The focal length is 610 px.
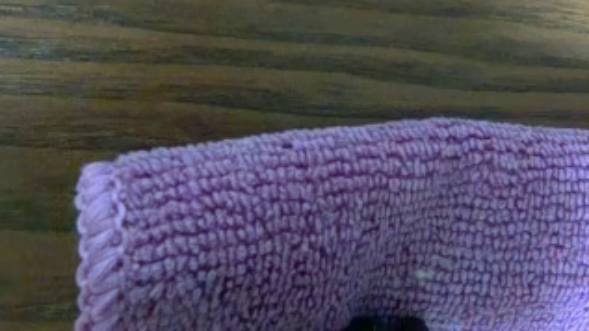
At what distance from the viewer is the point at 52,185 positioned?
90 mm

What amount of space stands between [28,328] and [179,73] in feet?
0.14

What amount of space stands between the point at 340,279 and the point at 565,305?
40mm

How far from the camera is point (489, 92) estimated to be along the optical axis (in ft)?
0.34

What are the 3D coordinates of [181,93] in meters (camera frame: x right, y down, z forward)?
(-0.016, -0.011, 0.092)

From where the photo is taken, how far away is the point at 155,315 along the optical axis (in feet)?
0.27

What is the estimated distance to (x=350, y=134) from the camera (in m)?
0.08

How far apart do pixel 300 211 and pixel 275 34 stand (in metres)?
0.03

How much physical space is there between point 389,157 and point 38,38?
0.05 m

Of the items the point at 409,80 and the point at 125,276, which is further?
the point at 409,80

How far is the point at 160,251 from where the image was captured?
7.8cm

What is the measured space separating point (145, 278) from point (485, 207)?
4.8cm

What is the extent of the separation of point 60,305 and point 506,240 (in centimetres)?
6.5

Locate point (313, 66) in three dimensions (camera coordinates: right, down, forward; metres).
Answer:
(0.003, -0.016, 0.096)

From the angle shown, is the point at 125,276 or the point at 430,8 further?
the point at 430,8

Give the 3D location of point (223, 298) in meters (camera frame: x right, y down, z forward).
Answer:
(-0.009, 0.017, 0.081)

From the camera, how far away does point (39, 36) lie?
0.09 meters

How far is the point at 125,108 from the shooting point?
0.298 feet

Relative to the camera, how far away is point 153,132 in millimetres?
92

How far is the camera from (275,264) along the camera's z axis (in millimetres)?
81
